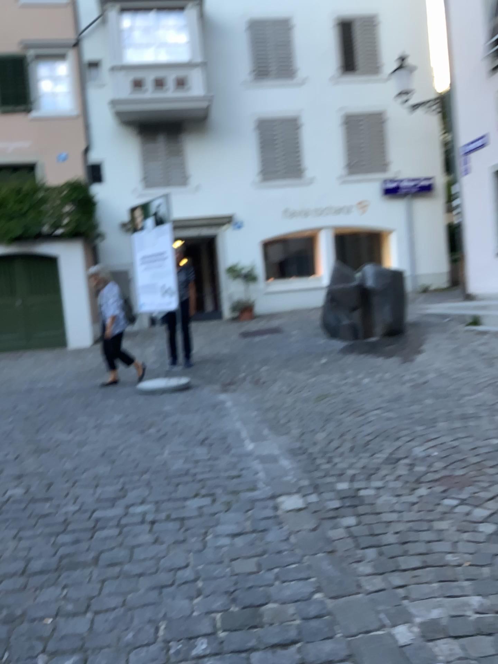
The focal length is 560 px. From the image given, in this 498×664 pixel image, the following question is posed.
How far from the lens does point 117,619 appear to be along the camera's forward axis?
208cm

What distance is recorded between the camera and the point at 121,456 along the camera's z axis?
3889 mm

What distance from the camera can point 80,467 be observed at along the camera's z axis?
3.74m

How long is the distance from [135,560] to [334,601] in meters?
0.93

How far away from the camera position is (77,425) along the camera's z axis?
15.5 feet

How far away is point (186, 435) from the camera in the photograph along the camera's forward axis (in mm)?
4266

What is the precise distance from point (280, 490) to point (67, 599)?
1.29 m

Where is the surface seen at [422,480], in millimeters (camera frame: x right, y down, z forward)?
(960, 851, 3057)

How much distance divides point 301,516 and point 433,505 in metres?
0.65

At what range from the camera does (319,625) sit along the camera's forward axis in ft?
6.40

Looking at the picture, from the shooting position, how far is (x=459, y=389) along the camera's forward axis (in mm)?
4773

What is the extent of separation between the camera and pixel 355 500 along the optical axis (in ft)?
9.51

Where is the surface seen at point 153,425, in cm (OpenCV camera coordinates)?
(-78, 83, 459)

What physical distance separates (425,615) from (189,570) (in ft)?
3.17

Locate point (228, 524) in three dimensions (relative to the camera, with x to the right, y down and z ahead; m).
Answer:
(-0.10, 0.99, 2.78)

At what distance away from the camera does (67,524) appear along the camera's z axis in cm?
291
